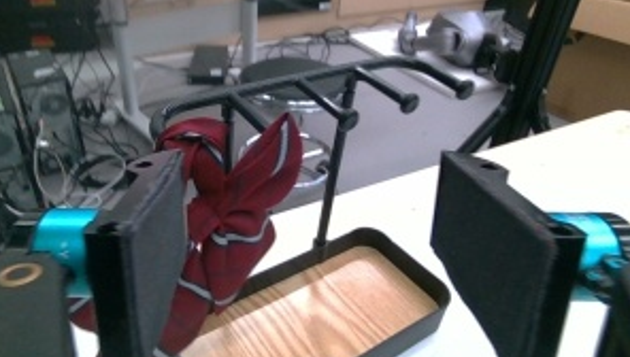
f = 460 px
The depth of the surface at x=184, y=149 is 192 millimetres.
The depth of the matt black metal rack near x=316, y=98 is 260 millimetres.
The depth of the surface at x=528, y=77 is 1485 millimetres.
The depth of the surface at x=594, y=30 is 1910 millimetres.
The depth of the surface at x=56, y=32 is 2353 millimetres.
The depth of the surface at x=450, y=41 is 2429 millimetres.
